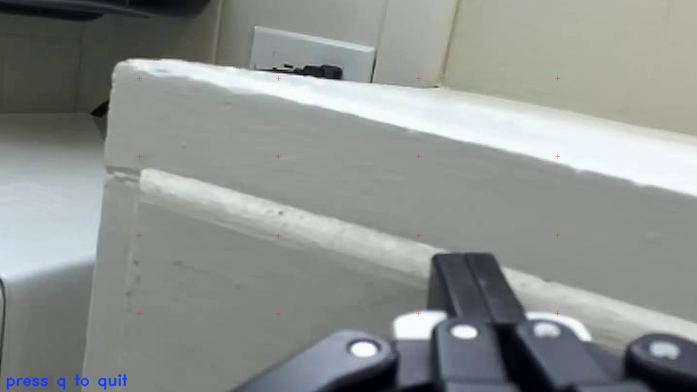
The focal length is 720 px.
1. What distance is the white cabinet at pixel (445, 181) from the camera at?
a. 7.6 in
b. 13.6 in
a. 7.6 in
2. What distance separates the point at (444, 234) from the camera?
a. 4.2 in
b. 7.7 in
b. 7.7 in
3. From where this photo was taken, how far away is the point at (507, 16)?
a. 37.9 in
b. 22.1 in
b. 22.1 in
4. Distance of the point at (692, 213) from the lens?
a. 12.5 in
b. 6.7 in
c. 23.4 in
b. 6.7 in
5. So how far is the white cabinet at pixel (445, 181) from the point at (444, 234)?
0.6 in
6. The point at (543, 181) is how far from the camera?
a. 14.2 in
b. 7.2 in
b. 7.2 in
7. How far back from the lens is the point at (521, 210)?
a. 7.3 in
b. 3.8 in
a. 7.3 in
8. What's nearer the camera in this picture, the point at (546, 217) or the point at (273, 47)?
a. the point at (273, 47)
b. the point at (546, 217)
b. the point at (546, 217)
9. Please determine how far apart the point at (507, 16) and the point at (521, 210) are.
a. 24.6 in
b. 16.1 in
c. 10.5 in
b. 16.1 in
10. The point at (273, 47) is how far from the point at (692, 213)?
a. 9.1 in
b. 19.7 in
b. 19.7 in
